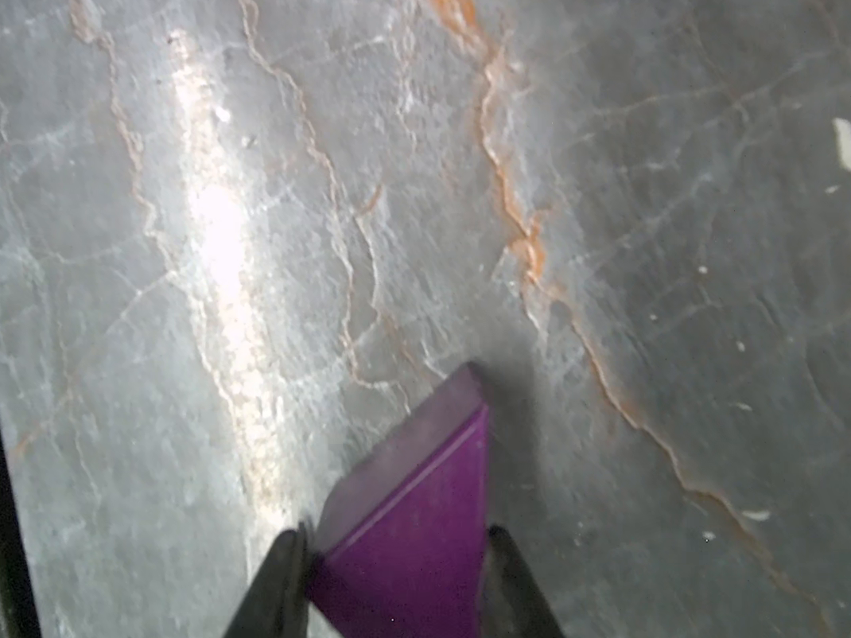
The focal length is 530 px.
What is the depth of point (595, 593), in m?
0.11
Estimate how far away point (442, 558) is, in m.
0.09
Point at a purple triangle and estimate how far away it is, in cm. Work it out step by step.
Location: (393, 589)
Edge pixels: (316, 540), (484, 549)
Apparent size = sqrt((484 - 316)^2 + (549 - 540)^2) = 168 px
Actual size: about 2.9 cm
Distance from the camera = focal length * actual size / apparent size = 530 * 2.9 / 168 = 9.1 cm
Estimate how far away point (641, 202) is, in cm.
10.9
